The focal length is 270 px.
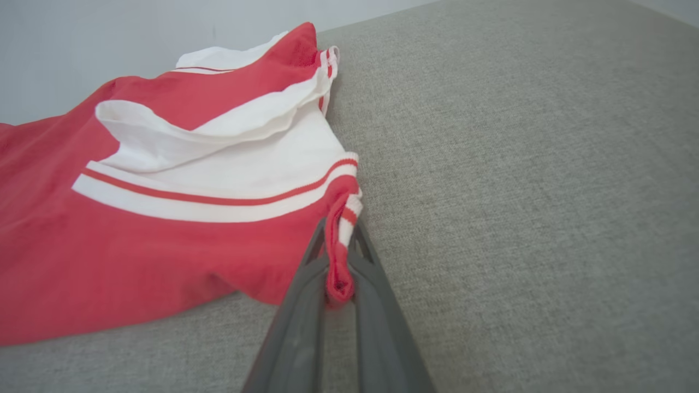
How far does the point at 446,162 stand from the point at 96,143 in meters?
0.217

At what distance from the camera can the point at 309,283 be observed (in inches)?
2.92

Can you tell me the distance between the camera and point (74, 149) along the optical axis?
170 mm

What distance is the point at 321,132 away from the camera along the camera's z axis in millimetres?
147

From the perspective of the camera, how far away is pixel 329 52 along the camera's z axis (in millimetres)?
206

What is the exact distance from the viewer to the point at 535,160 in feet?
0.398

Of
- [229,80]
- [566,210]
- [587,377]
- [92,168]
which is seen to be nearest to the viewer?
[587,377]

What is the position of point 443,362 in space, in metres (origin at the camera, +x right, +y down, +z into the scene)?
(0.030, 0.047, 0.085)

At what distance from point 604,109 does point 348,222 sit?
0.490ft

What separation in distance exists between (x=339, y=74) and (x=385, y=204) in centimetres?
13.0

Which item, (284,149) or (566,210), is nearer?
(566,210)

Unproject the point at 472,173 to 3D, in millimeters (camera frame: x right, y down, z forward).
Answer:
(56, -20, 123)

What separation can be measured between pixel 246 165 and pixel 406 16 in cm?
23.2

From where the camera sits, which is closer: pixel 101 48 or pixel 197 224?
pixel 197 224

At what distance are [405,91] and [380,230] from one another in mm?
102

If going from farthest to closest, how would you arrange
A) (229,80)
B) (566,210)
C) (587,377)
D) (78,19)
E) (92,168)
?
(78,19) → (229,80) → (92,168) → (566,210) → (587,377)

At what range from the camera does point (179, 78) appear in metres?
0.224

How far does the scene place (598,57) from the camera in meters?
0.160

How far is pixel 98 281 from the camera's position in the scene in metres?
0.118

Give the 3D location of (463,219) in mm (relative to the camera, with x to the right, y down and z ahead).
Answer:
(47, 2, 111)

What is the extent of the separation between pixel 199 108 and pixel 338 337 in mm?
179

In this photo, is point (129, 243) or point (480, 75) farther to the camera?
point (480, 75)

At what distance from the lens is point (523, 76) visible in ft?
0.520
